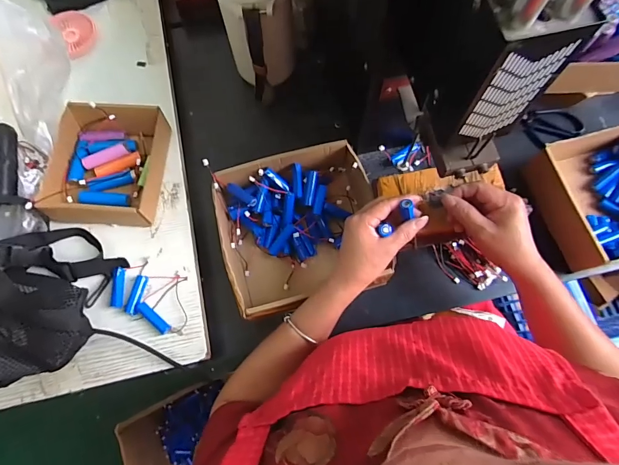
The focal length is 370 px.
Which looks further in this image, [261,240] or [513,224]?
[261,240]

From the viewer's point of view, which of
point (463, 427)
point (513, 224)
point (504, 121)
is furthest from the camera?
point (513, 224)

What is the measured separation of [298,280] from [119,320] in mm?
233

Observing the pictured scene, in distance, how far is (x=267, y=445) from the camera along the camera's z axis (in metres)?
0.28

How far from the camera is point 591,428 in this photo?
0.23 metres

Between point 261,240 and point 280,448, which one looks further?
point 261,240

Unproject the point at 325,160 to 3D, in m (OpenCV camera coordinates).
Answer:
(0.023, -0.104, 0.543)

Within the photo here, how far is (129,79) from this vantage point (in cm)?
60.1

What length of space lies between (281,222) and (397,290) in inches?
7.43

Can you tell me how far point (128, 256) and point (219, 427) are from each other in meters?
0.25

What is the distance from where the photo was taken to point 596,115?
0.60 metres

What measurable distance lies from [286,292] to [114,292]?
0.732ft

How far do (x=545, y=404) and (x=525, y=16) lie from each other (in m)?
0.25

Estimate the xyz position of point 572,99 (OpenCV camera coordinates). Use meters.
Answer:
(0.395, -0.200, 0.563)

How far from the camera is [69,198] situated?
51.1cm

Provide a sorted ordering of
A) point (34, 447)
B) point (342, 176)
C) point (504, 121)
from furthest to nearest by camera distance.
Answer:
point (34, 447) → point (342, 176) → point (504, 121)

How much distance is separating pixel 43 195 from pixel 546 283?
2.005ft

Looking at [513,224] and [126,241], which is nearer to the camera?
[513,224]

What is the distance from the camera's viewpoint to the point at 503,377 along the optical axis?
0.909 ft

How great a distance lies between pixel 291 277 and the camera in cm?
52.0

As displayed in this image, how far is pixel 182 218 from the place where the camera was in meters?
0.53

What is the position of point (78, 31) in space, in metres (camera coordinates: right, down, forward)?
(-0.384, -0.335, 0.624)

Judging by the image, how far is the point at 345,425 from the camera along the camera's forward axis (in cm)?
27.4
